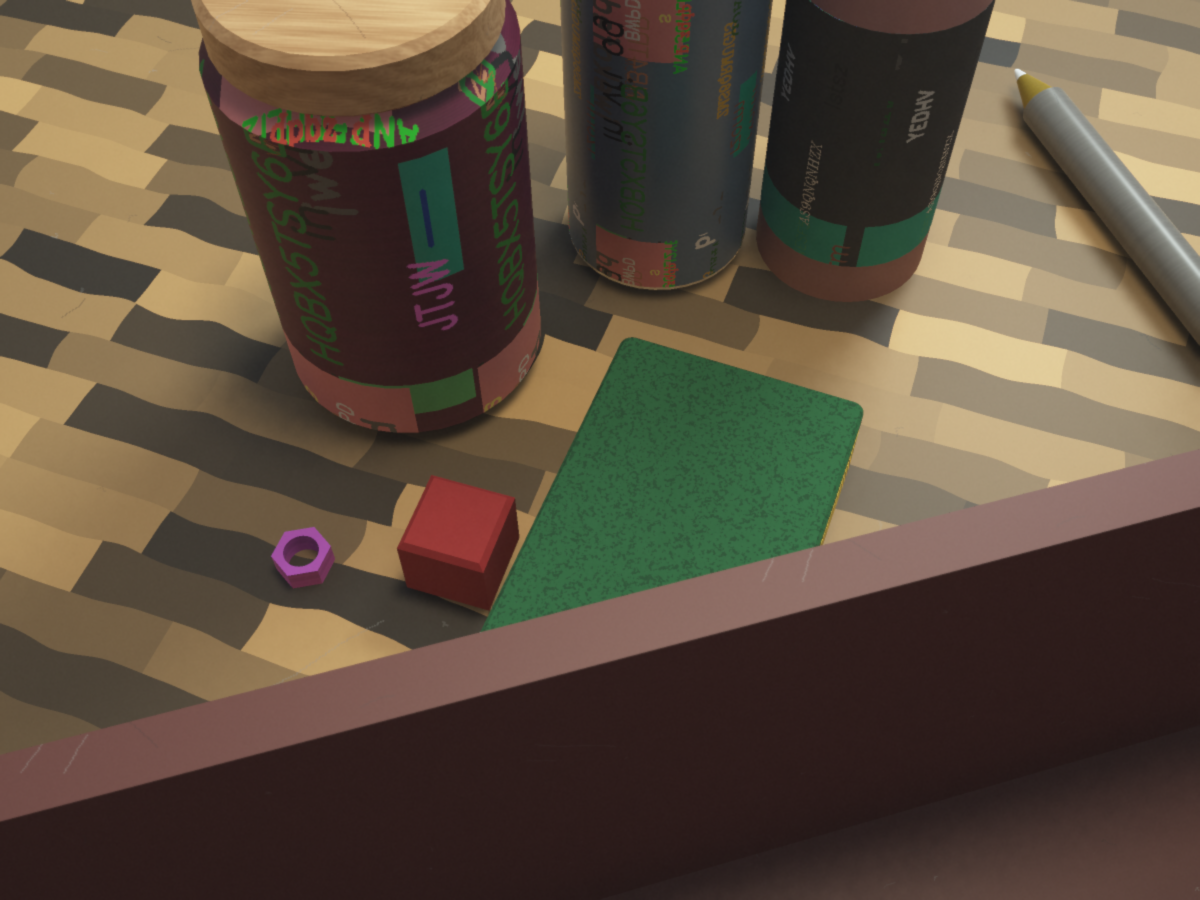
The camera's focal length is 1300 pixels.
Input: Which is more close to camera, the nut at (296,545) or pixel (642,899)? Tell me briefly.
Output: pixel (642,899)
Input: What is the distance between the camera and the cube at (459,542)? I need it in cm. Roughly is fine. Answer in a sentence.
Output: The depth is 31 cm.
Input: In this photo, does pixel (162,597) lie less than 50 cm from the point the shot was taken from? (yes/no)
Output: Yes
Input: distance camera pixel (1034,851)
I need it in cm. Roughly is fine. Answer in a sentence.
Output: That's 28 cm.
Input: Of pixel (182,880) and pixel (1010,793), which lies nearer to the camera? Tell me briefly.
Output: Looks like pixel (182,880).
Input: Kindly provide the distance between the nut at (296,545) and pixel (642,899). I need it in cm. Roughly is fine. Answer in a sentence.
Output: I get 12 cm.
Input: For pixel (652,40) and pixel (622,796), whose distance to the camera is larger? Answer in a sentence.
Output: I'd go with pixel (652,40).
